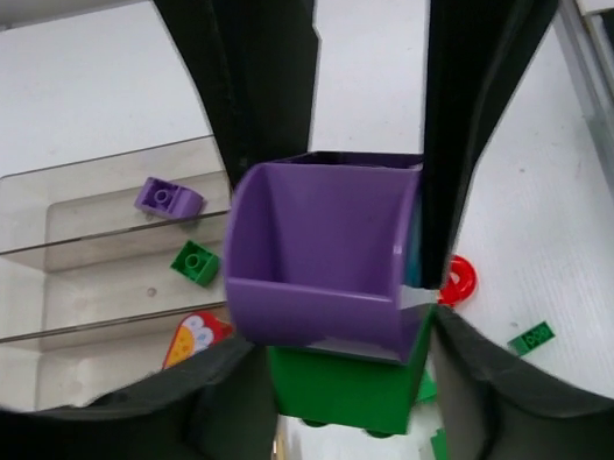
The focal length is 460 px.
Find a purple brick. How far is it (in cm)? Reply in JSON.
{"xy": [168, 199], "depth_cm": 44.0}
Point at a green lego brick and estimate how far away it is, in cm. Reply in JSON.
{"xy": [197, 263], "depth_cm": 42.9}
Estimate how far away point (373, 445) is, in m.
0.378
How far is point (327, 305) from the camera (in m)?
0.077
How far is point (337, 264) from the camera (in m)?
0.085
